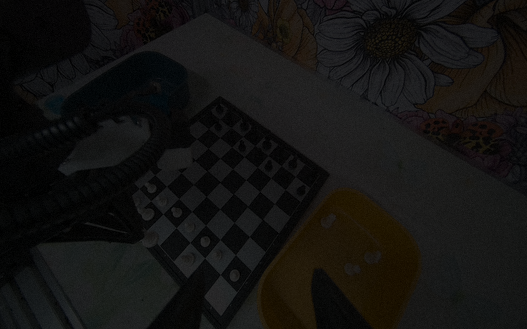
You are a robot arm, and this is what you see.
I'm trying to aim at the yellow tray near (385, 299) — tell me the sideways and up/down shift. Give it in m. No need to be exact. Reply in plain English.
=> Needs 0.19m right and 0.19m down to point at the yellow tray near (385, 299).
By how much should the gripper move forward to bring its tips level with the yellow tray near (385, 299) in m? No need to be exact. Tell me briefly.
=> 0.10m.
